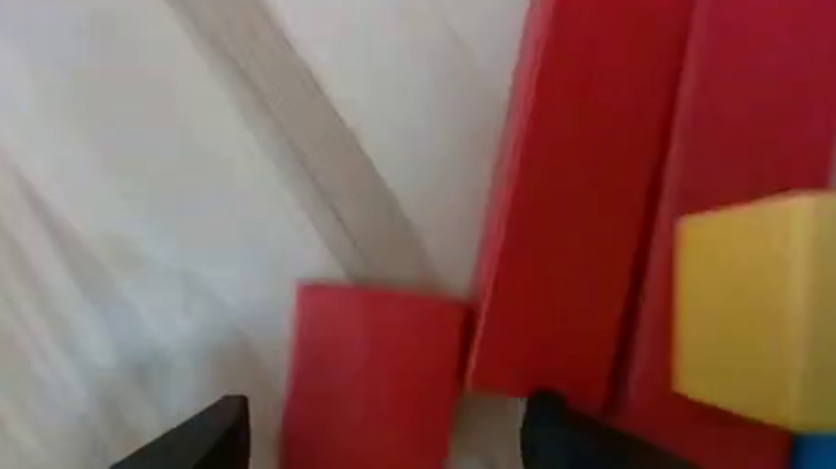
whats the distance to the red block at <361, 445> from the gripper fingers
0.010 m
